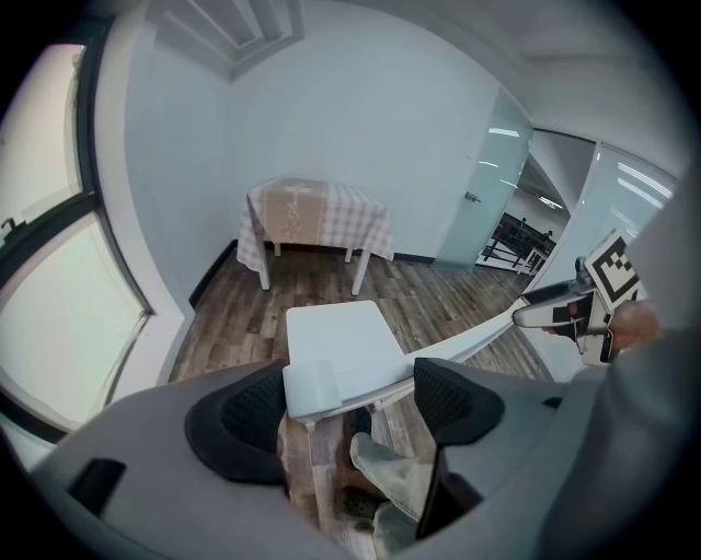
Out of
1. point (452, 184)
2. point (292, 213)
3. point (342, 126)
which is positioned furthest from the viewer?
point (452, 184)

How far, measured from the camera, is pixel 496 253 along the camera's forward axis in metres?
2.932

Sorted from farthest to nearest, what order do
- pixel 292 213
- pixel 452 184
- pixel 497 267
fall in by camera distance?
pixel 497 267 → pixel 452 184 → pixel 292 213

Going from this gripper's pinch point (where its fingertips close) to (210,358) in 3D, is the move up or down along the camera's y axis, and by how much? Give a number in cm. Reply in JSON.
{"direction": "down", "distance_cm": 38.8}

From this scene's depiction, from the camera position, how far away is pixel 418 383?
8.2 cm

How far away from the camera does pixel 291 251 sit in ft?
5.560

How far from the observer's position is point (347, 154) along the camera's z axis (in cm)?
121.9

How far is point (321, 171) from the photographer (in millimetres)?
1268

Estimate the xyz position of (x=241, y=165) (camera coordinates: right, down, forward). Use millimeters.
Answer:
(-947, -982, 1088)

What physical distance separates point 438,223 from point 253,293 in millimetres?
2057

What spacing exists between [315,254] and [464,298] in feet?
5.861

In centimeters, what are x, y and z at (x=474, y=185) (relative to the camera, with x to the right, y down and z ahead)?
(136.4, -107.1, 146.2)

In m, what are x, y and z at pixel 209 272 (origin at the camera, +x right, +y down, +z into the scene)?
(-1.161, -0.063, 1.103)

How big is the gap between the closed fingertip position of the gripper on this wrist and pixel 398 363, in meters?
0.027

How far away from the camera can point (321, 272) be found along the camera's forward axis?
1.531m

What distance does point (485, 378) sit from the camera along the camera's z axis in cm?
4.9

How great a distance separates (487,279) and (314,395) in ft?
10.429

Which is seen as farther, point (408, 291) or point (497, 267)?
point (497, 267)

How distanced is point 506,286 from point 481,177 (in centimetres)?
205.1

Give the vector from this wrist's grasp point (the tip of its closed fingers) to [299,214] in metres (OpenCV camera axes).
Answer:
(-0.304, -0.420, 0.753)

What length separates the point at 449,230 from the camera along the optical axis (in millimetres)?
1776

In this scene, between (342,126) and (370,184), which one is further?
(370,184)

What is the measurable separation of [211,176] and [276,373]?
156.3 cm

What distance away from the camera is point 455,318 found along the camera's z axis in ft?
4.664

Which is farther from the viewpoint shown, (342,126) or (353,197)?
(342,126)

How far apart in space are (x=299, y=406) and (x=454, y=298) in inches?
78.29

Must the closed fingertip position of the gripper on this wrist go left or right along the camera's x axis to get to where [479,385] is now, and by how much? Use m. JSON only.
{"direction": "right", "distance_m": 0.038}
